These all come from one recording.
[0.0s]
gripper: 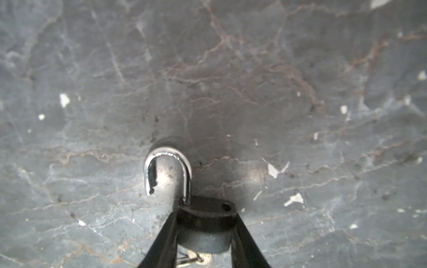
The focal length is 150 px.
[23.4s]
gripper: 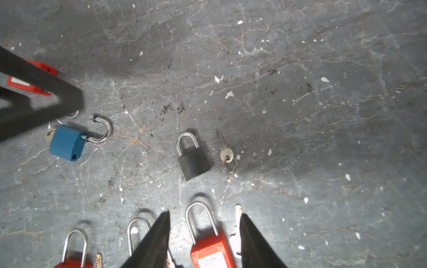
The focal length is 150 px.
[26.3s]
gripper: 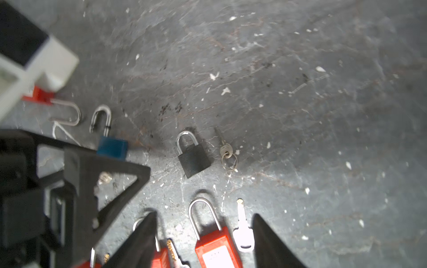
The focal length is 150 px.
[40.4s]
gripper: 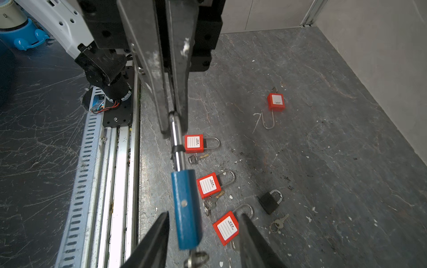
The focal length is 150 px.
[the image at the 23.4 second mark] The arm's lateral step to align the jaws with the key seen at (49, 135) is 219 mm to the left.
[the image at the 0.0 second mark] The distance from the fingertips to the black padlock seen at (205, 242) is 13 mm.
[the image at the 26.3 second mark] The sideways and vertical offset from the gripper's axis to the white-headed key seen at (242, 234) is 46 mm to the right and 87 mm down.
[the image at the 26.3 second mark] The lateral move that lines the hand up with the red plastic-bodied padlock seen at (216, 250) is 15 mm to the right.
